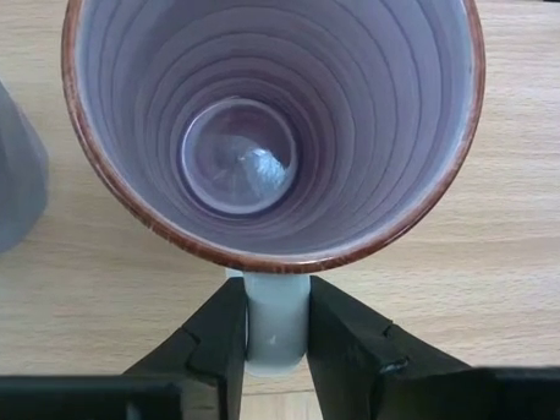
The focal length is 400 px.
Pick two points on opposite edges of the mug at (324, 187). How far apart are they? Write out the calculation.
Actual size: about 6.3 cm
Edges: (106, 187), (448, 187)
Apparent size = 448 - 106 = 342 px
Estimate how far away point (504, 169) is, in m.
0.202
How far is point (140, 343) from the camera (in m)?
0.169
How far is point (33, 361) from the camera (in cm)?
16.3
